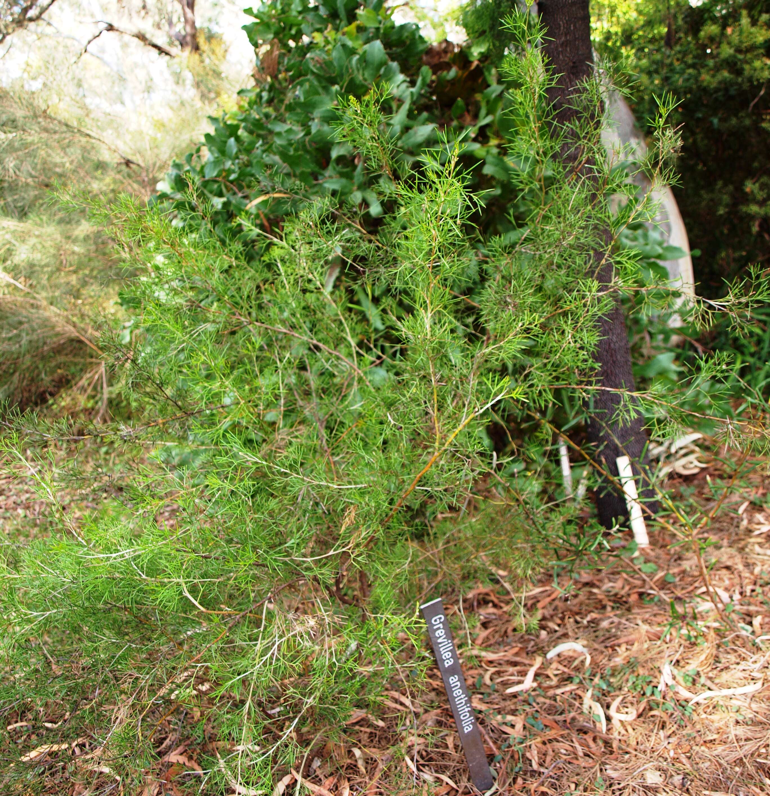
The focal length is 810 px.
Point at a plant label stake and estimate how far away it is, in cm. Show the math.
Pixel: (457, 694)
Edges: (431, 602), (485, 789)
Size in pixels = √((485 - 431)² + (789 - 602)²) = 195 px
Real size ≈ 34.0 cm
Distance from the camera = focal length × real size / size in pixels = 810 × 34.0 / 195 = 141.2 cm
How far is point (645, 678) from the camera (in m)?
1.596
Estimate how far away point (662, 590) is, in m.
1.809
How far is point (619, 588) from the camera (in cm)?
184.4
